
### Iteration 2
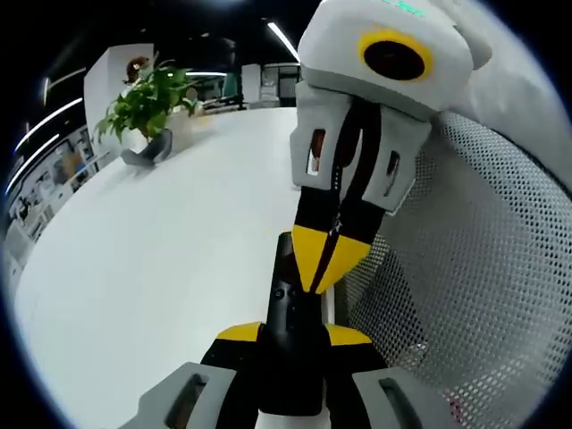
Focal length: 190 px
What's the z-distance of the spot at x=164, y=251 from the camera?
17.6 centimeters

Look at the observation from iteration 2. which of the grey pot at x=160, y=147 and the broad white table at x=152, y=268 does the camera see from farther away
the grey pot


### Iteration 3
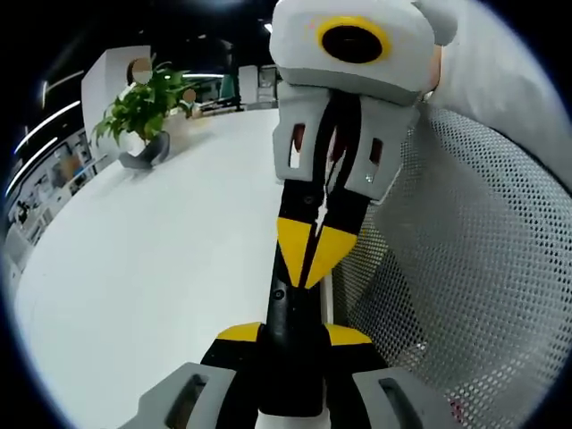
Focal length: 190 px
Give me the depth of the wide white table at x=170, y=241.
18.9 centimeters

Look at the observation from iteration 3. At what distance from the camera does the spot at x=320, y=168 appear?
10.2 centimeters


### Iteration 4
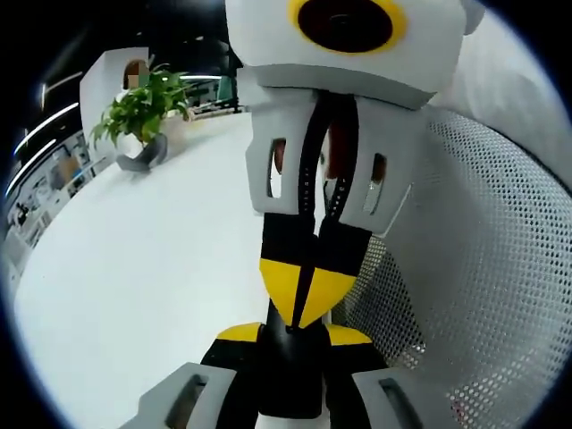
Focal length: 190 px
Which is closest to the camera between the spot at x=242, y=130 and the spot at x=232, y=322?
the spot at x=232, y=322

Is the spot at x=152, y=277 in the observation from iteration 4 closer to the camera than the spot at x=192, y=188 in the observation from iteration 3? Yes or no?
yes

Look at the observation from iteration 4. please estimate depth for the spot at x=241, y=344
7.3 centimeters

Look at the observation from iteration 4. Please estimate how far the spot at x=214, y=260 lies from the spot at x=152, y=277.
7.6 centimeters

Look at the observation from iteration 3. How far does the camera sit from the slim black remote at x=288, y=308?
11.5 centimeters

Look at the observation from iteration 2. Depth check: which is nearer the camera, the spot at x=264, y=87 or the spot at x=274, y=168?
the spot at x=274, y=168

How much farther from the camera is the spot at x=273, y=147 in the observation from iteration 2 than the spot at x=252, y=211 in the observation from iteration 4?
18.3 centimeters

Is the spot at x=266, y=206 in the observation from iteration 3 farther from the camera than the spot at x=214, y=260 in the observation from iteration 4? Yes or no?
yes

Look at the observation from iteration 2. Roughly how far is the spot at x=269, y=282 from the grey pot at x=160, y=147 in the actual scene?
53.3 centimeters

